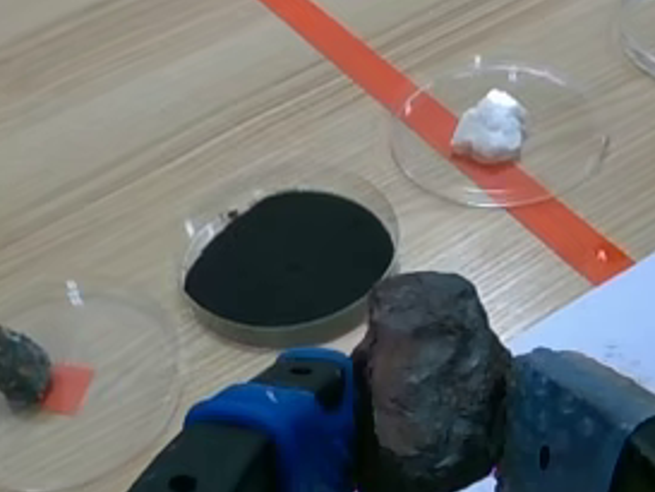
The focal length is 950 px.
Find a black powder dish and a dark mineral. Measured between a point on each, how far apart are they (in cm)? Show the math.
Black powder dish: pixel (284, 265), depth: about 36.8 cm
Dark mineral: pixel (435, 368), depth: about 13.7 cm
Gap in the image plane: about 5.4 cm
Depth gap = 36.8 - 13.7 = 23.1 cm
Distance = sqrt(gap in the image plane^2 + depth gap^2) = sqrt(5.4^2 + 23.1^2) = 23.7 cm
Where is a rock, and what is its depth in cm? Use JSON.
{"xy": [17, 366], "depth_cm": 33.2}
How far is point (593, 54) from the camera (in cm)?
43.1
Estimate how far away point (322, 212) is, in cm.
38.4
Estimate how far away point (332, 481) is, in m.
0.139
